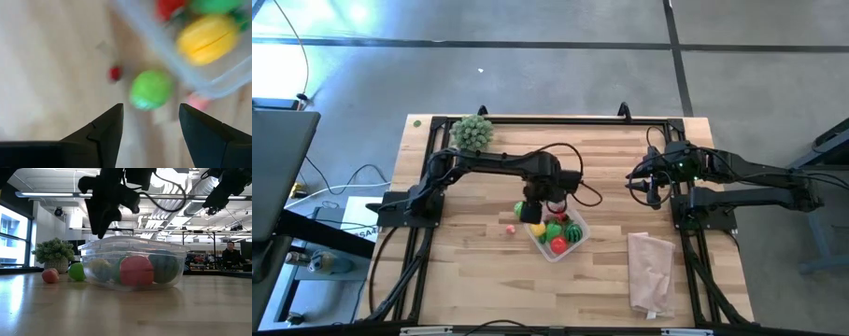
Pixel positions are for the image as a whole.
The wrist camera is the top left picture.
What is the depth gap between the gripper fingertips and the green fruit at pixel (150,89), along the approach direction only?
a) 7.5 cm
b) 4.1 cm
c) 1.3 cm
d) 2.3 cm
a

